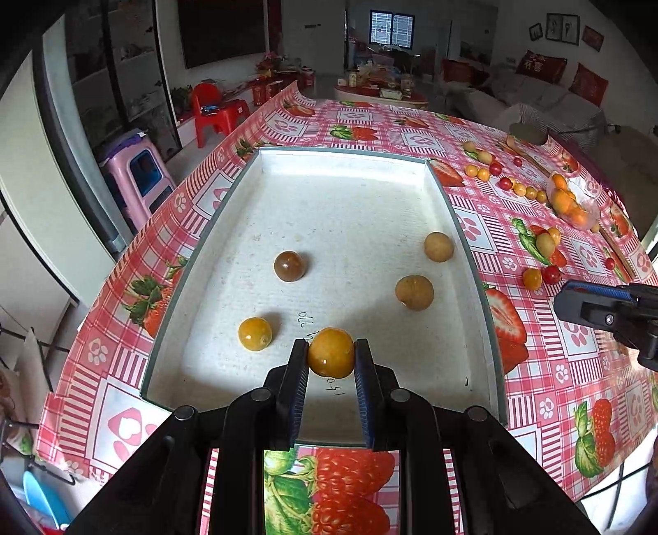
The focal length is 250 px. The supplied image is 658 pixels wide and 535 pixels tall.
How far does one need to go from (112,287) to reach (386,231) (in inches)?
9.16

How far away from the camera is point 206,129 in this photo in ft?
5.45

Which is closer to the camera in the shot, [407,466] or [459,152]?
[407,466]

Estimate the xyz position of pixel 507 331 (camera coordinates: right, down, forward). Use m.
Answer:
(0.146, 0.042, 0.172)

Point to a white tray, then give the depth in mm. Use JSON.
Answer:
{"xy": [329, 173], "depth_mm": 290}

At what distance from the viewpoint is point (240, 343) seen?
160 millimetres

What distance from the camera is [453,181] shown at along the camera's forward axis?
306mm

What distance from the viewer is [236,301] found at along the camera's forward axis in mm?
180

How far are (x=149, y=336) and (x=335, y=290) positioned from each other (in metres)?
0.15

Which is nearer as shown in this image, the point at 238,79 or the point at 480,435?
the point at 480,435

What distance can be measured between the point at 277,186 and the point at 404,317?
0.663 ft

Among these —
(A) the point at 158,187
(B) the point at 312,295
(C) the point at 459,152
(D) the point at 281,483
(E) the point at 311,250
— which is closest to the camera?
(D) the point at 281,483

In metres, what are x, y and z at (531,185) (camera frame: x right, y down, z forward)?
(0.368, -0.176, 0.335)

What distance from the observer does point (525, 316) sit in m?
0.18

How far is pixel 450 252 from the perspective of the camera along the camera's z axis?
0.643ft

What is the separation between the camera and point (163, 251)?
0.593ft

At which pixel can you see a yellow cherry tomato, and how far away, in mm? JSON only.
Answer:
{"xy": [331, 357], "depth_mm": 107}

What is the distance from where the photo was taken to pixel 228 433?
0.06 meters

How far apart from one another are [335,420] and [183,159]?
2.04 metres
